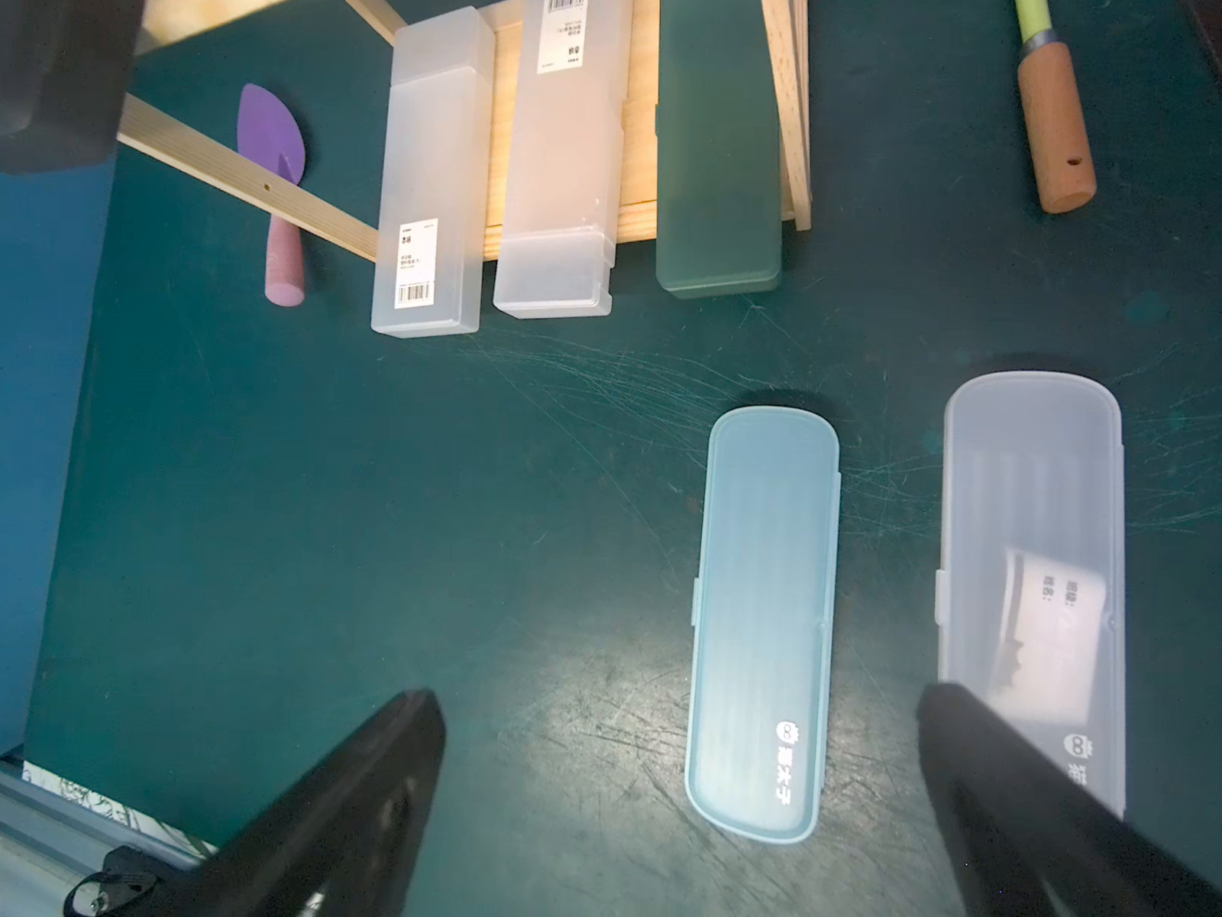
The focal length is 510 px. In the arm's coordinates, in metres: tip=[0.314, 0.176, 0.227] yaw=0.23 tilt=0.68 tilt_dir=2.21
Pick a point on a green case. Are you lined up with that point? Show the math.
Green case: pixel (717, 125)
Where the gripper would land if lowered vertically: (782, 590)
Offset right in the image ≈ -0.026 m
Offset up in the image ≈ 0.240 m
Image right, in the arm's axes = (cos(yaw), sin(yaw)) = (cos(0.23), sin(0.23)) = (0.974, 0.228)
Image up, in the arm's axes = (-sin(yaw), cos(yaw)) = (-0.228, 0.974)
Move = offset right × image right + offset up × image up = -0.026 × (0.974, 0.228) + 0.240 × (-0.228, 0.974) = (-0.080, 0.228) m
Target = tip + move = (0.314, 0.176) + (-0.080, 0.228) = (0.234, 0.404) m
Distance to move = √((-0.080)² + 0.228²) = 0.242 m
Lined up (within 0.02 m)? 0.242 ≥ 0.02, so no
